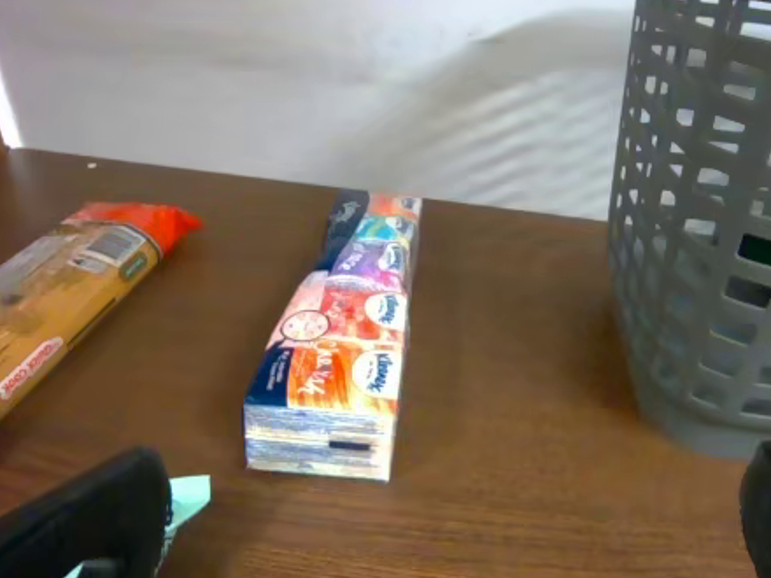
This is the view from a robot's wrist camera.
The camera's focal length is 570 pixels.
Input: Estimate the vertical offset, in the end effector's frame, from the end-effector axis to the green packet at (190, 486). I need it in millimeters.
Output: Go 114 mm down.
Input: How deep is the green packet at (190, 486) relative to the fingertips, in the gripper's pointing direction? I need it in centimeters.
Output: That'd be 10.6 cm.
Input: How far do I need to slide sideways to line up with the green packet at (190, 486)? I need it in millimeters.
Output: It comes to 118 mm to the left.
